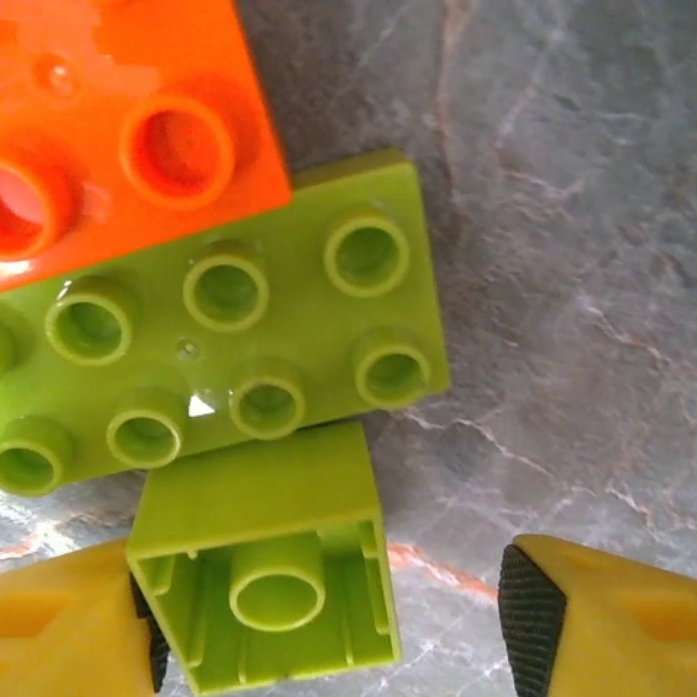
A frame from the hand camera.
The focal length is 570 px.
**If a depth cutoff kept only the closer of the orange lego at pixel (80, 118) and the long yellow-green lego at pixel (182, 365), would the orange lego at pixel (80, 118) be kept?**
yes

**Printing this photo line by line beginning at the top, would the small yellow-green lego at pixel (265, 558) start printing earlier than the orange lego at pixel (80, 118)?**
no

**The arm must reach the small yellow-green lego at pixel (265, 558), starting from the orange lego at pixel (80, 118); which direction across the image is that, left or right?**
right

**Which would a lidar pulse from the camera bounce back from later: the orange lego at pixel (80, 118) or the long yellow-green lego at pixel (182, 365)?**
the long yellow-green lego

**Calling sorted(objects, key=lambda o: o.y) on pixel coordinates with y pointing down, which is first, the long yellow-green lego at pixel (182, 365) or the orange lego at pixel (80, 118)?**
the orange lego

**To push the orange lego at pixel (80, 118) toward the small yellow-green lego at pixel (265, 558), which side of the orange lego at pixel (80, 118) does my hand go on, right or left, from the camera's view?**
left

